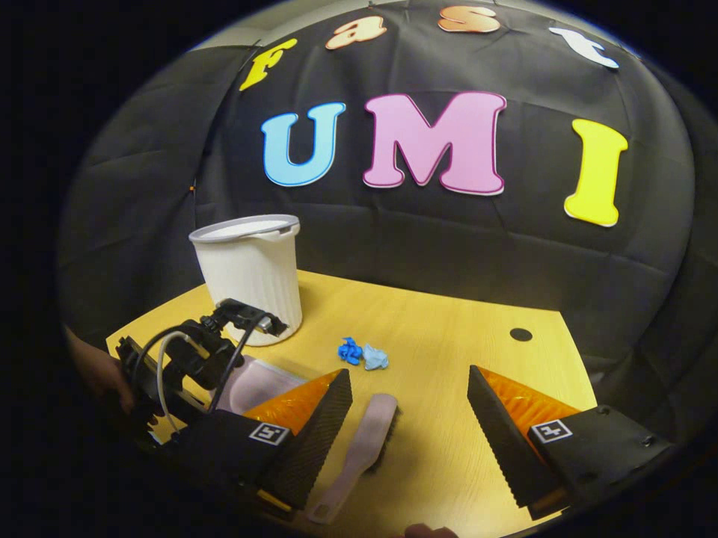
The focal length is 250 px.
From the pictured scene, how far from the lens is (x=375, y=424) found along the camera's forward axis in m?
0.209

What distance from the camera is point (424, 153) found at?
1.451 feet

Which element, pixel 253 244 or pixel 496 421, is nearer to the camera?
pixel 496 421

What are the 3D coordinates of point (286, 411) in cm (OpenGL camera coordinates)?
(-4.0, -7.7, -9.4)

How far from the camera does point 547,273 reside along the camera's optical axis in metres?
0.412

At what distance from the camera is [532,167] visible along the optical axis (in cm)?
34.8

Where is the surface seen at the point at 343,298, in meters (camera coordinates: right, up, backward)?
(-0.038, -0.080, -0.569)

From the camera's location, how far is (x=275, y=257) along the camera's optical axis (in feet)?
1.204

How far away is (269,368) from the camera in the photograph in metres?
0.335

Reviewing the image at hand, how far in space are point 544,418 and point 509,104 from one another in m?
0.584

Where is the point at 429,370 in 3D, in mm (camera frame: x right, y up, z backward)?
(103, -178, -325)

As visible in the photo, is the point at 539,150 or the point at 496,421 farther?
the point at 539,150

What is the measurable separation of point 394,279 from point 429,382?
1.139ft

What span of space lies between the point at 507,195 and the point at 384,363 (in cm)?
43.5

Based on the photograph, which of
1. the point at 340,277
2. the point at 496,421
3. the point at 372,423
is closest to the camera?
the point at 496,421

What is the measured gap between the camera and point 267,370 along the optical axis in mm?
330

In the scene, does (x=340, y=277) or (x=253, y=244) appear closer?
(x=253, y=244)

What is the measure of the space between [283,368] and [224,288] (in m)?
0.171

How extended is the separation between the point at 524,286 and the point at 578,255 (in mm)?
159

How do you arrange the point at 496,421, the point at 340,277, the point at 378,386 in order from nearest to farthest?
the point at 496,421, the point at 378,386, the point at 340,277

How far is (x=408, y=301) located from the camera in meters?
0.549

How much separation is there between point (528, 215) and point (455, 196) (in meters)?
0.164

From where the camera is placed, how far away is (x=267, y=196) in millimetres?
699
